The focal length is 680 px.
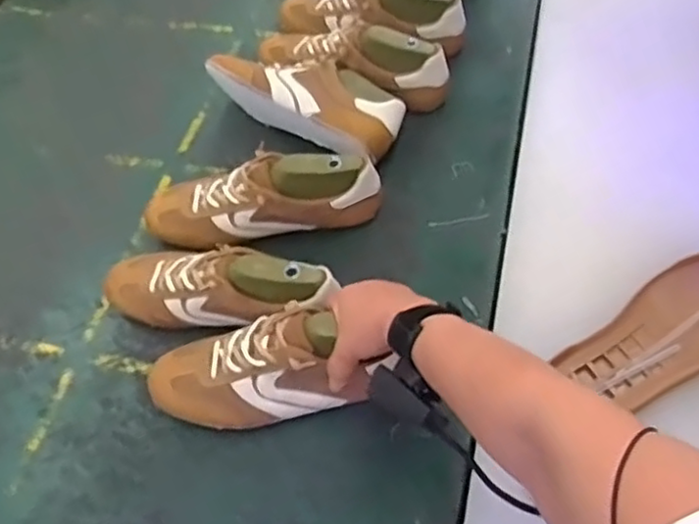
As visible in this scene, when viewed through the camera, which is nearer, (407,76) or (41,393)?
(41,393)

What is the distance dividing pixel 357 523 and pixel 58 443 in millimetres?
317

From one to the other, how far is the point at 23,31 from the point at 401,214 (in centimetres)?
71.8

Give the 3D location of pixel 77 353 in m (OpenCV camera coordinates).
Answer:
(-0.296, 0.100, 0.756)

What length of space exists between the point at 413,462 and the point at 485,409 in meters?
0.21

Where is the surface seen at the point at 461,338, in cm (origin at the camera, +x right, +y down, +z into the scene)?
(7.9, 5.4, 47.2)

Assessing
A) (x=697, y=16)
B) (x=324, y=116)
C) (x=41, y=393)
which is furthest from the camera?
(x=697, y=16)

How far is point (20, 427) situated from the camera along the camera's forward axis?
2.355ft

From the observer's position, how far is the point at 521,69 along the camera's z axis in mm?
903

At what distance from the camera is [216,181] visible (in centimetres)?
80.1

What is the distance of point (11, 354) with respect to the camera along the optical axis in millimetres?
763

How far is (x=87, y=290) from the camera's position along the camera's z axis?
799mm

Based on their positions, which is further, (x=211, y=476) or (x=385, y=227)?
(x=385, y=227)

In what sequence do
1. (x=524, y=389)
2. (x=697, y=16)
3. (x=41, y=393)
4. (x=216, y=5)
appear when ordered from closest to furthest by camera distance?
(x=524, y=389)
(x=41, y=393)
(x=697, y=16)
(x=216, y=5)

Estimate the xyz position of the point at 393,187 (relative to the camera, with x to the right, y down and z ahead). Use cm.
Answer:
(5.6, -9.3, 84.3)

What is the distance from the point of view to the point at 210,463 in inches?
26.59

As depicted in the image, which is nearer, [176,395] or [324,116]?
[176,395]

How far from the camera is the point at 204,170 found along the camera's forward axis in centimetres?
89.2

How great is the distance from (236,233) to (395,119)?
24.1 centimetres

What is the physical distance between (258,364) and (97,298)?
25.2cm

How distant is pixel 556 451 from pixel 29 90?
946mm

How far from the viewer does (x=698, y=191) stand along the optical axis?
2.813 feet

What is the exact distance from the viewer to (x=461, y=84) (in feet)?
3.08
